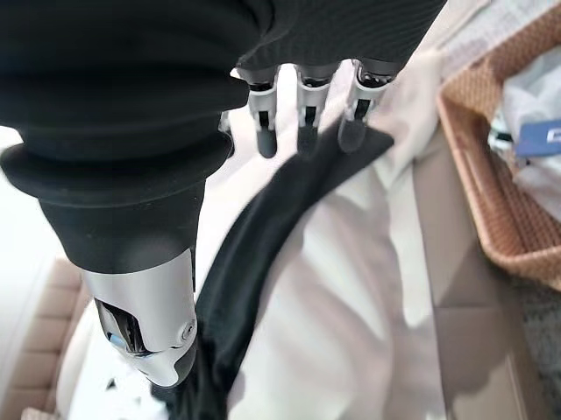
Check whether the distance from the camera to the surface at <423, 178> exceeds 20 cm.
Yes.
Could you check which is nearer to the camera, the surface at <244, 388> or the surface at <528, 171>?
surface at <244, 388>
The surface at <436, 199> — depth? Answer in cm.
39
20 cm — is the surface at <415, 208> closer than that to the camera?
No.
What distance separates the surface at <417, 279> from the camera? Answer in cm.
36
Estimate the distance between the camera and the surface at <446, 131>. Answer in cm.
40
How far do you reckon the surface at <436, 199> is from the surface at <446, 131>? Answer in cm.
10
